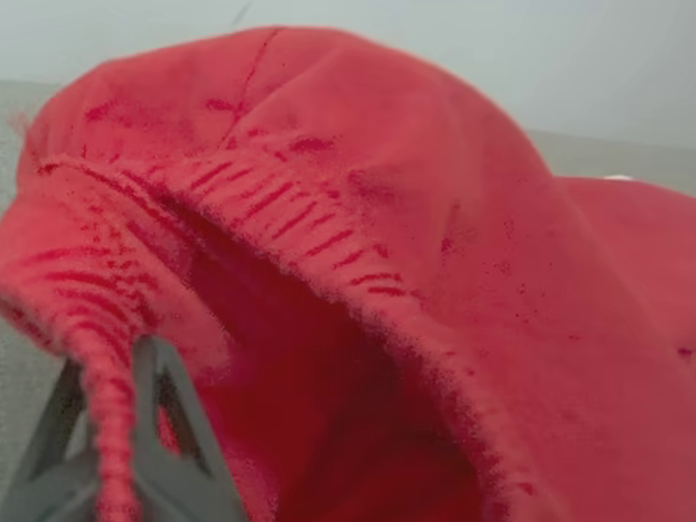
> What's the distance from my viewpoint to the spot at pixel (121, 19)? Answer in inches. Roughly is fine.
I'd estimate 21 in.
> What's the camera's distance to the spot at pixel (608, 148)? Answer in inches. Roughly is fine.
Approximately 21 in.
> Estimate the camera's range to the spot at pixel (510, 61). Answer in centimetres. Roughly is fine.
Looks like 70 cm.
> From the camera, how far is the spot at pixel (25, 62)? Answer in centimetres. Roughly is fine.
Roughly 52 cm.
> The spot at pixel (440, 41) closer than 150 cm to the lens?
Yes
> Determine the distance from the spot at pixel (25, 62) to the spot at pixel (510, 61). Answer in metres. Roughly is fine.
They're about 0.40 m apart.
